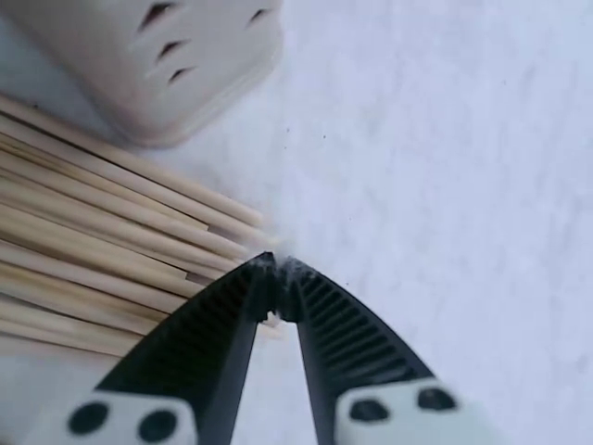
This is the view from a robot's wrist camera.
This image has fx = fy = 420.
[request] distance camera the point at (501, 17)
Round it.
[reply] Estimated at 7 in.
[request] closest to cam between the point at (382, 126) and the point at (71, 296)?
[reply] It looks like the point at (71, 296) is nearer.
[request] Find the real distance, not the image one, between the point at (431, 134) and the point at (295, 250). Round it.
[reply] Around 3 in, point to point.
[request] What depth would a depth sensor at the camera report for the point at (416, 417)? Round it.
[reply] About 3 in.
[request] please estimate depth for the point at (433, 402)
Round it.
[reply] I'd say 3 in.
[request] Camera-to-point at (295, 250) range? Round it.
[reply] The depth is 6 in.
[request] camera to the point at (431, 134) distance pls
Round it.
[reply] It's about 7 in away.
